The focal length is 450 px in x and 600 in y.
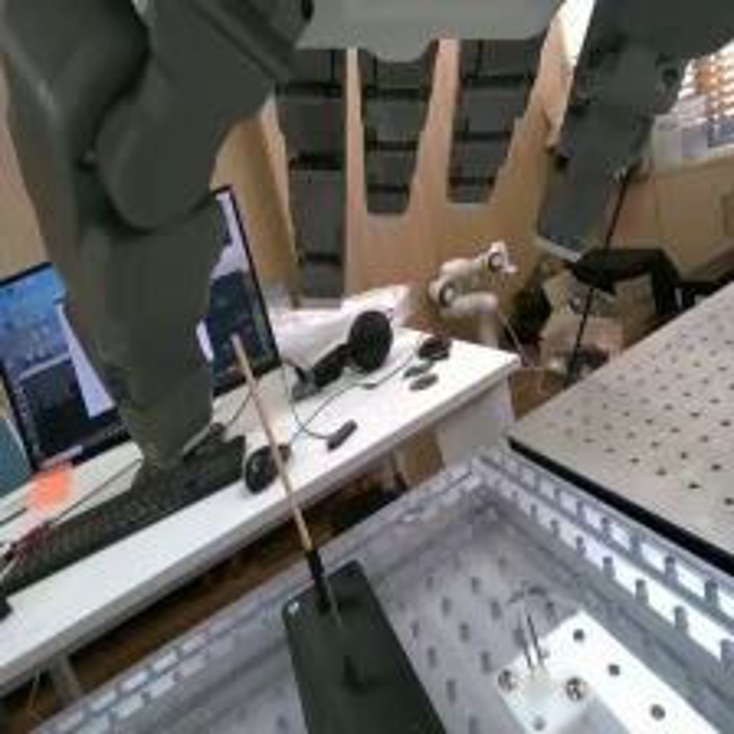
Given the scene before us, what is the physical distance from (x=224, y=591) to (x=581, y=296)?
222.6 cm

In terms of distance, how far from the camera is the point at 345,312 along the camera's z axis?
115.6cm

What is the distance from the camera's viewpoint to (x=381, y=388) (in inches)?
37.12

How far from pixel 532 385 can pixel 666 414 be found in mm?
2364

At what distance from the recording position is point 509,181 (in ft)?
10.174

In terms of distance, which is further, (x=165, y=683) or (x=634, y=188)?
(x=634, y=188)

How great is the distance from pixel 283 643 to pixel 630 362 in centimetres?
43.7

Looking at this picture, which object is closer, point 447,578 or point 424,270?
point 447,578

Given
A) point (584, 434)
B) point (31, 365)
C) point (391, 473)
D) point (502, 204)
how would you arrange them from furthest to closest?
point (502, 204) → point (391, 473) → point (31, 365) → point (584, 434)

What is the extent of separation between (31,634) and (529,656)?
70.4cm

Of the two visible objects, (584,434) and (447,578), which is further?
(584,434)

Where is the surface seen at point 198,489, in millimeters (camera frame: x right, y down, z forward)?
(-313, 169, 808)

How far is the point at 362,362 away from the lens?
1.046 meters

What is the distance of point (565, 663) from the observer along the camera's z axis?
0.807 feet

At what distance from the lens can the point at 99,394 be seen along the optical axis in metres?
0.953

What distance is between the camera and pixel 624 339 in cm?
211.0

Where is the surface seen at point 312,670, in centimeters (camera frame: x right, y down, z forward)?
(-4.0, 15.5, 30.2)

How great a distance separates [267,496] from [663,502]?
55.7 centimetres

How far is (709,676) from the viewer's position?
22.4 centimetres

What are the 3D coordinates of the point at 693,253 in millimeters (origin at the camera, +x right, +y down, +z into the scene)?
(1705, -447, 2363)

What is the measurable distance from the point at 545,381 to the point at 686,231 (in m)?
0.952

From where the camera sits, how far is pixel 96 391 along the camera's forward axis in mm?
952

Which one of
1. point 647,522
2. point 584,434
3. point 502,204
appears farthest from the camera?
point 502,204
